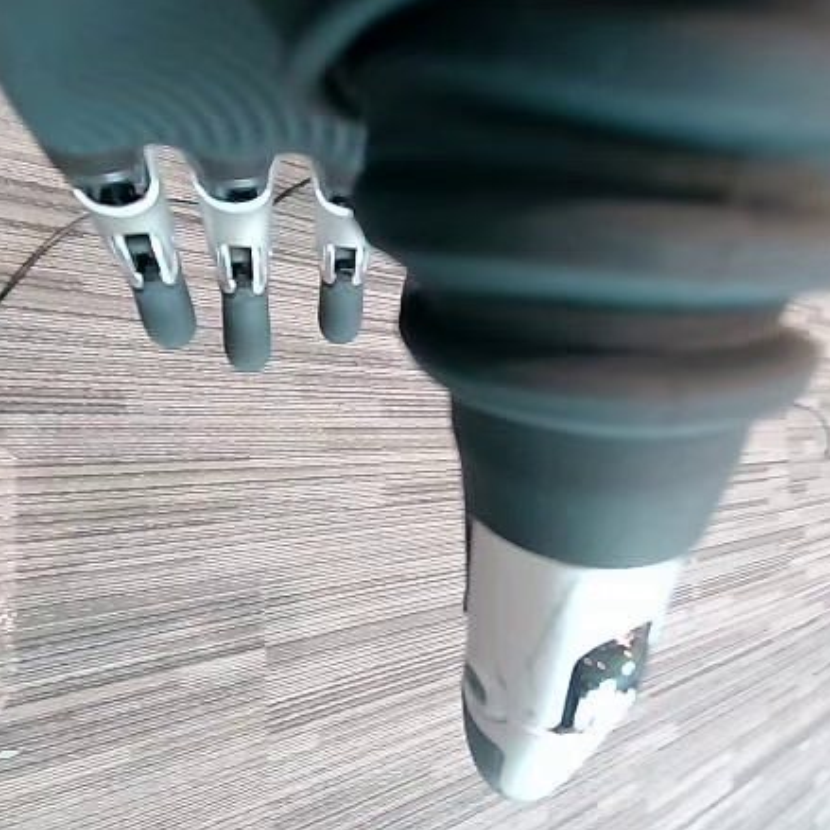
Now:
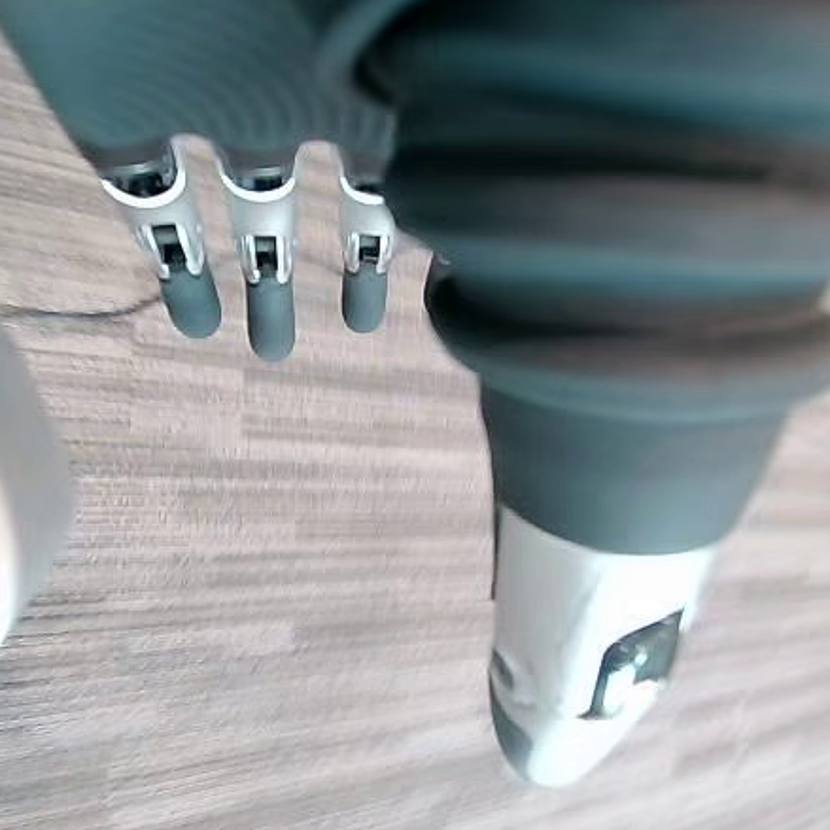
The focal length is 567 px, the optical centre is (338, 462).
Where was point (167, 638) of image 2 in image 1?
[324, 480]
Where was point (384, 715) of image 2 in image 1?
hidden
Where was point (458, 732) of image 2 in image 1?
hidden
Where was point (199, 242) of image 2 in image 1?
moved
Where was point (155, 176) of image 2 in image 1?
on the gripper
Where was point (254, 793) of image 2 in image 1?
[387, 605]
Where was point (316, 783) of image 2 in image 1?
[429, 601]
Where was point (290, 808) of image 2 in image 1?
[412, 618]
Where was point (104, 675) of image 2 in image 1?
[283, 507]
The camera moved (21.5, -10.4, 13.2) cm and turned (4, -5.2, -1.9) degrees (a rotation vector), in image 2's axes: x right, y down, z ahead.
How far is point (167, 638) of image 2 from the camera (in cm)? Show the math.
In image 1: (324, 480)
Lens distortion: small
Without the rotation = (324, 480) rotated by (-4, 5.2, 1.9) degrees = (374, 520)
Shift in x = 374 − 167 = 207 px
Pixels from centre = 374 − 338 = 36 px
Depth = (focal length × move right − pixels from centre × move ahead) / shift = (567 × 21.5 − 36 × 13.2) / 207 = (12190.5 − 475.2) / 207 = 11715.3 / 207 = 56.6 cm
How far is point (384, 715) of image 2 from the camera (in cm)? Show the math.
In image 1: hidden, so can't triangulate
Depth by eye ≈ 66.6 cm
